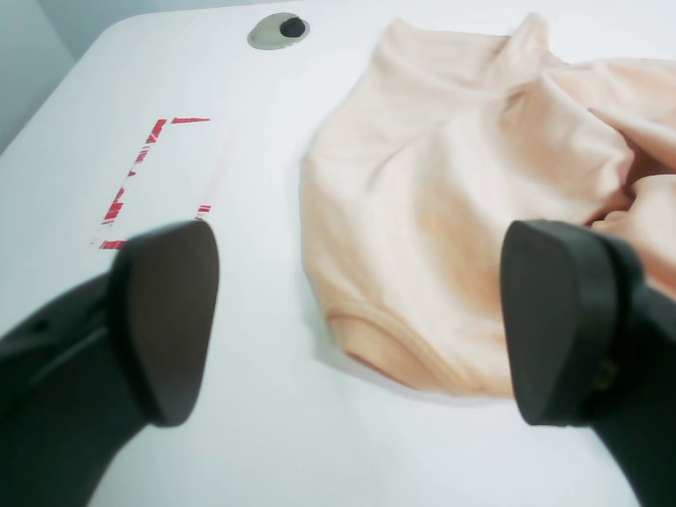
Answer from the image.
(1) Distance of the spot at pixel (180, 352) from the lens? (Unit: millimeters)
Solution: approx. 93 millimeters
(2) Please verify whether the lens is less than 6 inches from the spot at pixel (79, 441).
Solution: yes
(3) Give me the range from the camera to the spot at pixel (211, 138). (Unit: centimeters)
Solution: approx. 42.6 centimeters
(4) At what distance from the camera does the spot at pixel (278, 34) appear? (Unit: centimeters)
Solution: approx. 52.8 centimeters
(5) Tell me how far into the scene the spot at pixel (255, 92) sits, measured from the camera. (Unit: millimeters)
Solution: approx. 463 millimeters
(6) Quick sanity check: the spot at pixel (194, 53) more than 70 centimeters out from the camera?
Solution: no
